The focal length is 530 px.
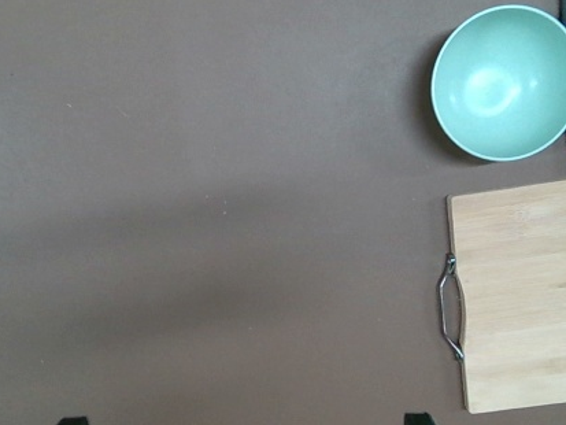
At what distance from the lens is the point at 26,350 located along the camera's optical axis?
0.57 m

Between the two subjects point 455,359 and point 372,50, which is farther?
point 455,359

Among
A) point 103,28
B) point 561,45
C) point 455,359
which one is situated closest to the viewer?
point 561,45

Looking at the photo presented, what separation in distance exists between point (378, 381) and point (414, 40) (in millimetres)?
353

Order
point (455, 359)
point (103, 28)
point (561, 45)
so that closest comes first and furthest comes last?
point (561, 45) < point (103, 28) < point (455, 359)

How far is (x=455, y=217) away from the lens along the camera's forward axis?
1.729 feet

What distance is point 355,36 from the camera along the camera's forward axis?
51.6 centimetres

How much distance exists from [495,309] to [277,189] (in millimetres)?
255

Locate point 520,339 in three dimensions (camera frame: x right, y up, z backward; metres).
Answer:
(0.247, -0.132, -0.545)

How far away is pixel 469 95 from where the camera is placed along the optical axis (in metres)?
0.51

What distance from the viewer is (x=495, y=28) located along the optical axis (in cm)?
48.2

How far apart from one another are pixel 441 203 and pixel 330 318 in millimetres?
165

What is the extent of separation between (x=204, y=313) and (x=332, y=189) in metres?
0.19

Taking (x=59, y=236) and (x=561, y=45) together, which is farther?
(x=59, y=236)

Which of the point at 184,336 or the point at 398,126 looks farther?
the point at 184,336

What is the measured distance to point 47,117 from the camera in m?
0.53

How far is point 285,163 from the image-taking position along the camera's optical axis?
53.5 centimetres

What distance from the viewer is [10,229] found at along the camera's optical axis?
552 mm

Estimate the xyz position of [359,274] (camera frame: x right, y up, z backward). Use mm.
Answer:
(80, -65, -549)

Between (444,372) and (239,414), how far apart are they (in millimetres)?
228

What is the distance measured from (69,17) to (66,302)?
290 millimetres

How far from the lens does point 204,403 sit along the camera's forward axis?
22.61 inches

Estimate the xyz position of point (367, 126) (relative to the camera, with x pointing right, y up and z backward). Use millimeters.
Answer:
(84, 84, -528)
